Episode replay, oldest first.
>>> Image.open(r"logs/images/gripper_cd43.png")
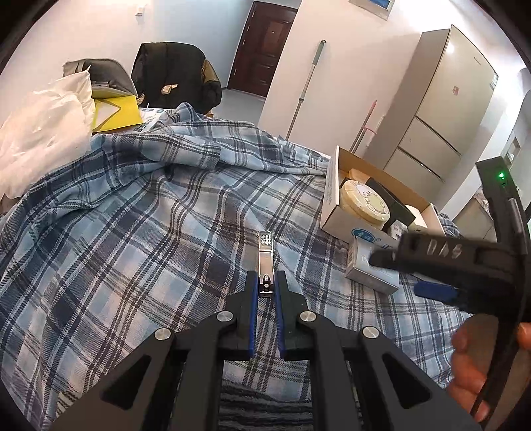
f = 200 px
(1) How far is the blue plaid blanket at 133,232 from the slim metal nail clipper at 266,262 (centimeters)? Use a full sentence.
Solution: From the blue plaid blanket at 133,232 to the slim metal nail clipper at 266,262 it is 12.1 cm.
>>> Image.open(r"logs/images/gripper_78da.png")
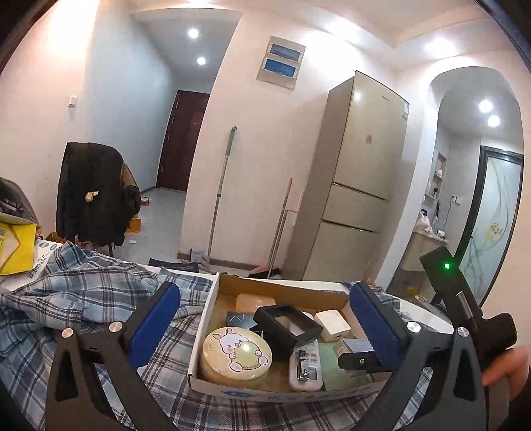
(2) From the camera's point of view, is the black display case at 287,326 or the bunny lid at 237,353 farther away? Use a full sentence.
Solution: Comparing the bunny lid at 237,353 with the black display case at 287,326, the object at greater depth is the black display case.
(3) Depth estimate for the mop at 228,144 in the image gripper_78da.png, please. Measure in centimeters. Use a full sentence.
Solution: From where the picture was taken, the mop at 228,144 in the image gripper_78da.png is about 145.3 cm away.
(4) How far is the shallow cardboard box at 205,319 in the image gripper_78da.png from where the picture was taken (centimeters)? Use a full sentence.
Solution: The picture puts the shallow cardboard box at 205,319 in the image gripper_78da.png at a depth of 21.4 cm.
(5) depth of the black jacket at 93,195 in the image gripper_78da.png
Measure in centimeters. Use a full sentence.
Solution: Relative to the camera, the black jacket at 93,195 in the image gripper_78da.png sits at a depth of 91.7 cm.
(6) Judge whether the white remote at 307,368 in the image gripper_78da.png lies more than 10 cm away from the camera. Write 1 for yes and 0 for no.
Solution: 1
